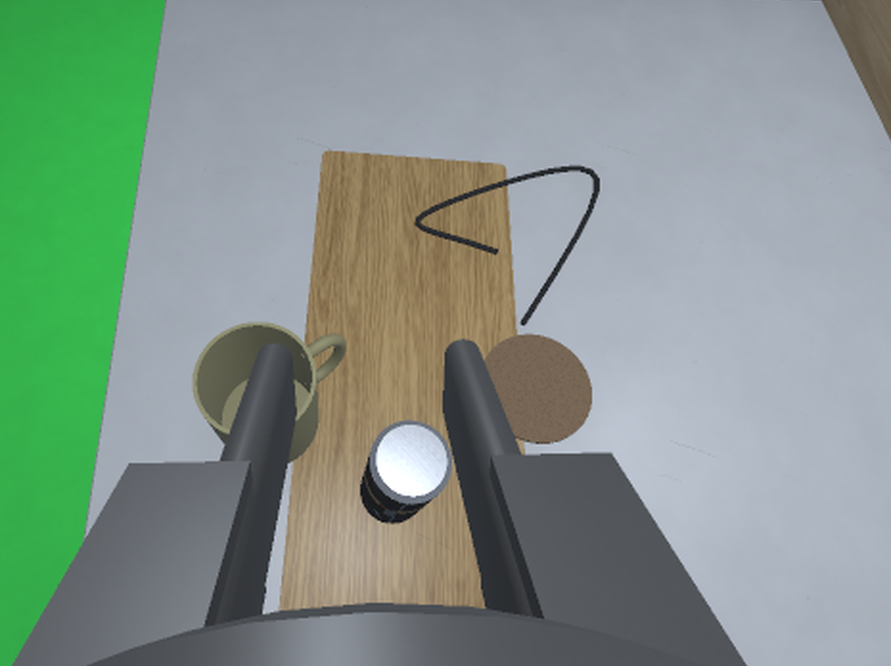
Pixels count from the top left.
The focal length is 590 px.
Exercise: find the lateral displacement from the fingertips to the can @ (405,471). Answer in millimetres. No need to be exact.
24 mm right
Exercise: find the lateral displacement from the fingertips to the coaster @ (541,387). Answer in millimetres. No need to be exact.
160 mm right
Exercise: find the lateral displacement from the fingertips to the mug @ (234,366). Answer in millimetres. No need to be exact.
106 mm left
Exercise: find the lateral displacement from the fingertips to the spot at pixel (474,316). Answer in millimetres. No need to be exact.
105 mm right
Exercise: find the lateral displacement from the fingertips to the spot at pixel (280,531). Answer in millimetres. No need to be exact.
69 mm left
Exercise: find the lateral displacement from the fingertips to the spot at pixel (550,399). Answer in millimetres. No need to be exact.
167 mm right
